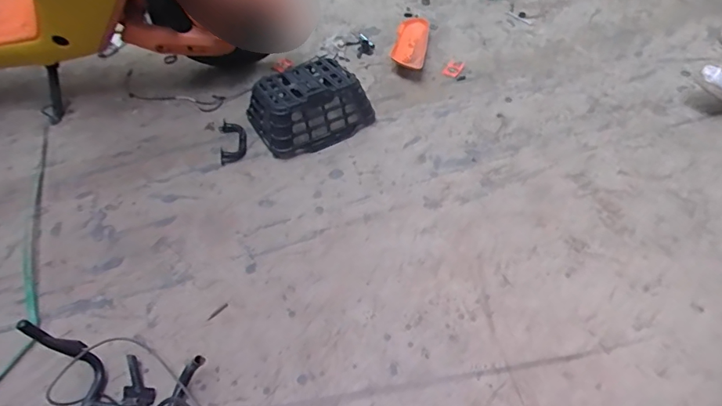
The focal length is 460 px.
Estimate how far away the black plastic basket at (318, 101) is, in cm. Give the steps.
Edges: (253, 128), (361, 85)
True size ≈ 32.0 cm
Size in the image = √((361 − 253)² + (128 − 85)²) = 116 px
Depth = focal length × true size / size in the image = 460 × 32.0 / 116 = 126.9 cm
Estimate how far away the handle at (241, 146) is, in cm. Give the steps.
Edges: (224, 119), (225, 164)
True size ≈ 12.2 cm
Size in the image = √((225 − 224)² + (164 − 119)²) = 45 px
Depth = focal length × true size / size in the image = 460 × 12.2 / 45 = 124.7 cm
